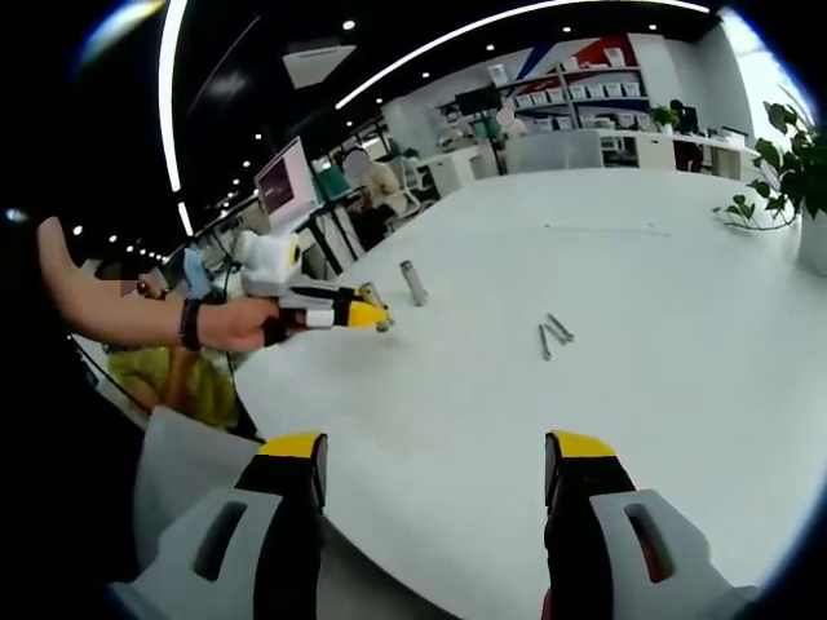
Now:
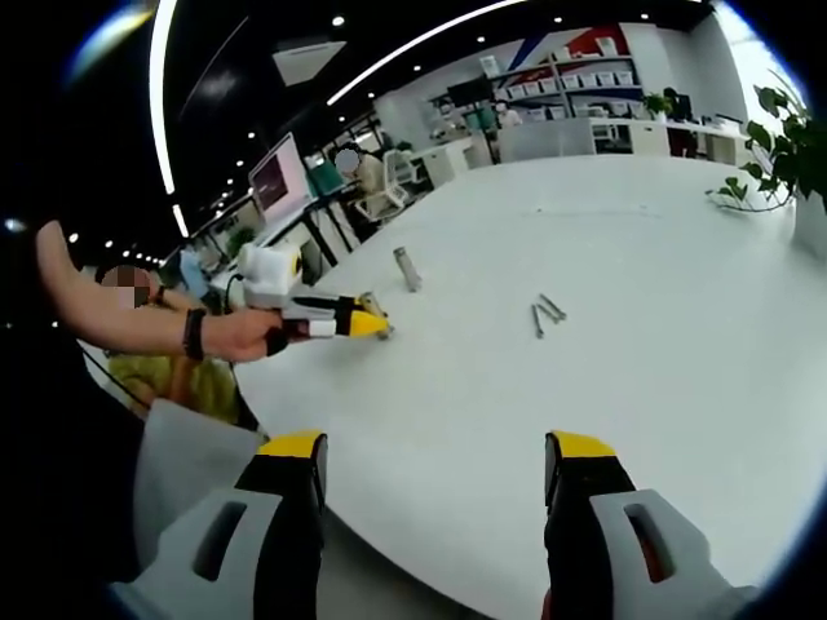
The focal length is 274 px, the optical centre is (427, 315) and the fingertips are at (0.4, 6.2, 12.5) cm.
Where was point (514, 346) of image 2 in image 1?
[520, 361]
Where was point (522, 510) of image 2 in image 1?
[521, 518]
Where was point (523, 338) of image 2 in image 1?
[530, 354]
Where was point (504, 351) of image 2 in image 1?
[510, 370]
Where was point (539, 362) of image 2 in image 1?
[545, 379]
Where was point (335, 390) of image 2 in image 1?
[335, 392]
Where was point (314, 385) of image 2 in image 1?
[315, 387]
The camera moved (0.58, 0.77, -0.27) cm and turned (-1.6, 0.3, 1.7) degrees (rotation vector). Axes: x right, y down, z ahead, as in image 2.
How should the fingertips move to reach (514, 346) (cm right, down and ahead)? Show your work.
Match in image 1: (520, 361)
Lens distortion: small
Without the rotation = (520, 361) rotated by (1.6, -0.3, -1.7) degrees = (519, 350)
Shift in x = 519 - 514 = 5 px, too small to triangulate
Estimated depth ≈ 26.6 cm
Right of the camera ≈ 8.8 cm
Down from the camera ≈ 3.2 cm
Offset = (right, down, depth) - fingertips = (8.8, 3.2, 26.6) - (0.4, 6.2, 12.5) = (8.4, -3.0, 14.1) cm
If I closed now, would that point be between the fingertips? no
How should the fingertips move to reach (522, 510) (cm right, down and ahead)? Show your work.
Match in image 1: (521, 518)
Lens distortion: too large to triangulate
Estimated depth ≈ 14.5 cm
Right of the camera ≈ 6.5 cm
Down from the camera ≈ 13.5 cm
Offset = (right, down, depth) - fingertips = (6.5, 13.5, 14.5) - (0.4, 6.2, 12.5) = (6.1, 7.3, 2.0) cm
If I closed now, would that point be between the fingertips? no
